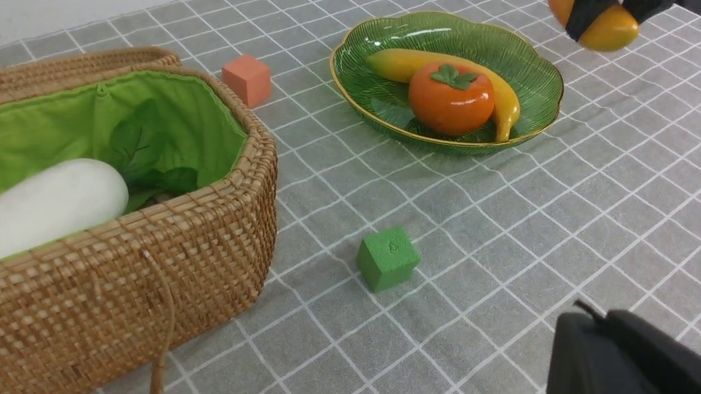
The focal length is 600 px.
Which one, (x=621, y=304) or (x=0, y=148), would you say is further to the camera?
(x=621, y=304)

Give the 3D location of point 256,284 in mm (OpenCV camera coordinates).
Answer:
(-69, 65, 444)

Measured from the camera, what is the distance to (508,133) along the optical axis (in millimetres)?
596

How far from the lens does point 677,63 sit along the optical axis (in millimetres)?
758

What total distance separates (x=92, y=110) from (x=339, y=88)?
0.240 meters

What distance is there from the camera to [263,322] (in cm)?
44.1

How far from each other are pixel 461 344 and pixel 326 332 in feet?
0.333

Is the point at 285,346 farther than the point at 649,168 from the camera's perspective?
No

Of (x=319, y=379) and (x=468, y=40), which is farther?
(x=468, y=40)

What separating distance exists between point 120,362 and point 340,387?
0.147m

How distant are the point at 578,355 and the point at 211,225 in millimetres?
297

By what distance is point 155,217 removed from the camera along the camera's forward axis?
0.351 metres

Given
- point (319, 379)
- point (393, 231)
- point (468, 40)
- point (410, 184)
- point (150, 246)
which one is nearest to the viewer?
point (150, 246)

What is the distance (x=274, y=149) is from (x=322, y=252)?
0.121 meters

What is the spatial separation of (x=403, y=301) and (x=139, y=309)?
0.647 ft

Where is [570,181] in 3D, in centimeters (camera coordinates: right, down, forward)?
(21.6, -1.5, 58.4)

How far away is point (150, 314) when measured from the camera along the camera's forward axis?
38.1 centimetres

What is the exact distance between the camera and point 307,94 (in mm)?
650

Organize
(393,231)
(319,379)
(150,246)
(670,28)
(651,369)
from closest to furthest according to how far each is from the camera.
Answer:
(651,369) < (150,246) < (319,379) < (393,231) < (670,28)

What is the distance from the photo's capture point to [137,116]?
462 millimetres

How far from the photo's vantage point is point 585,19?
643 millimetres

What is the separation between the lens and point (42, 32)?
69.4 cm

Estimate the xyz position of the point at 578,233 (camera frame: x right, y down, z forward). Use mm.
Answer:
(206, 33, 535)
